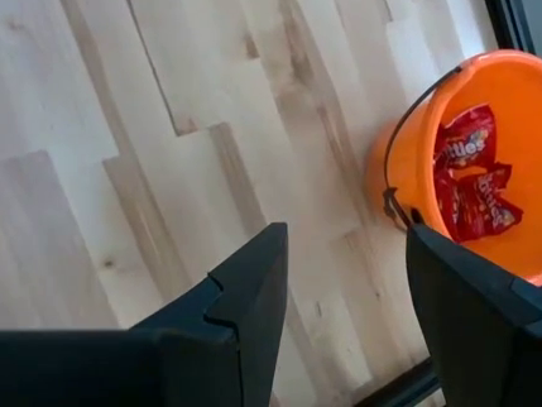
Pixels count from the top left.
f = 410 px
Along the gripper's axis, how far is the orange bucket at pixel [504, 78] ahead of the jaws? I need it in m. 0.223m
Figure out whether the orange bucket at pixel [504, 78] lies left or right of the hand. right
